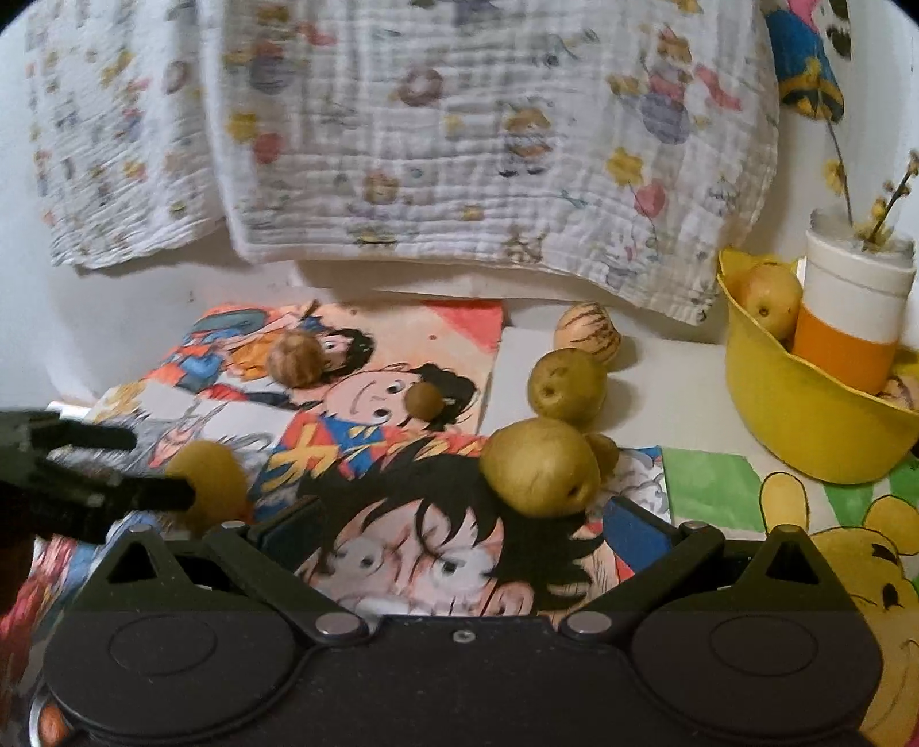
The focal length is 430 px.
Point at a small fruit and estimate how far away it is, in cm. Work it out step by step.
Pixel: (566, 387)
Opposite edges: (531, 373), (605, 396)
Size in pixels = sqrt((605 - 531)**2 + (396 - 373)**2) = 77 px
True size ~ 5.1 cm
Depth = focal length * true size / size in pixels = 430 * 5.1 / 77 = 28.5 cm
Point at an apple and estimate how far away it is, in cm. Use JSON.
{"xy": [767, 291], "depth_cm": 23.8}
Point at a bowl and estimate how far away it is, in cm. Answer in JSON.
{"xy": [831, 431], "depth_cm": 18.1}
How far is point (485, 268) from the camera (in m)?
0.359
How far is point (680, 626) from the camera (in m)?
0.051
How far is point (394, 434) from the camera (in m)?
0.297
